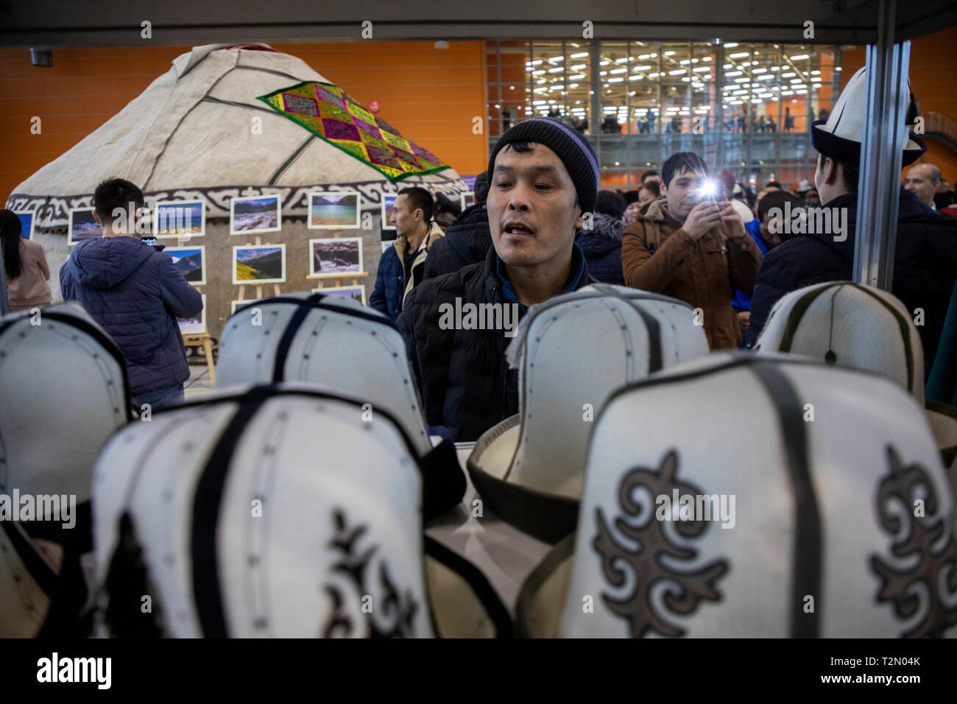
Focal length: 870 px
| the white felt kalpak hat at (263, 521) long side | 0.35 m. |
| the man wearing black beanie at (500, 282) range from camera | 1.37 m. |
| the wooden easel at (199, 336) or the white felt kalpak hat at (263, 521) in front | The white felt kalpak hat. |
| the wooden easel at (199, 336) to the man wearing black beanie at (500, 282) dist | 2.97 m. |
